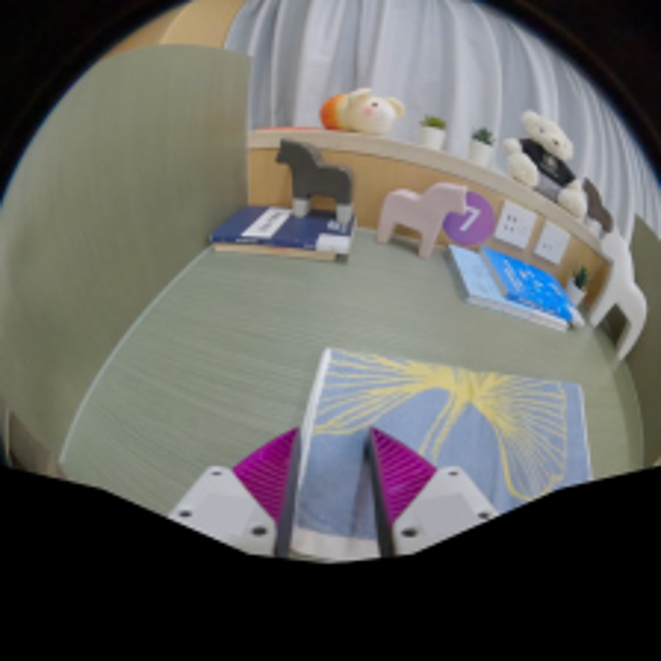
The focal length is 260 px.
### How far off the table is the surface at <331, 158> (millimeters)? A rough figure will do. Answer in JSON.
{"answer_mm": 141}

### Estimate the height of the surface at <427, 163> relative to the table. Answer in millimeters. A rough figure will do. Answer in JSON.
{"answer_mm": 164}

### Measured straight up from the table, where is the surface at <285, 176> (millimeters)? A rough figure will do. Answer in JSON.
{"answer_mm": 96}

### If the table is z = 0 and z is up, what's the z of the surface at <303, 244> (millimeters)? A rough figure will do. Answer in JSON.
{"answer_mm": 28}

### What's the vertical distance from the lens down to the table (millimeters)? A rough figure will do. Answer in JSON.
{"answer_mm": 202}

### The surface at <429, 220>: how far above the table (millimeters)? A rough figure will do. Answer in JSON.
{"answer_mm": 73}

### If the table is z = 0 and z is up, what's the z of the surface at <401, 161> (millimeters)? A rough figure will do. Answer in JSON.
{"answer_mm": 157}

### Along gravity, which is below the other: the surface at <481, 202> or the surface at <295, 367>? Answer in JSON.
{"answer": "surface at <295, 367>"}

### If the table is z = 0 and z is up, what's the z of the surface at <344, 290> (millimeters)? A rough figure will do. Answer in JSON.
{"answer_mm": 0}

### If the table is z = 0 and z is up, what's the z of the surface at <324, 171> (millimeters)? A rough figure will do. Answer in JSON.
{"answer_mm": 126}

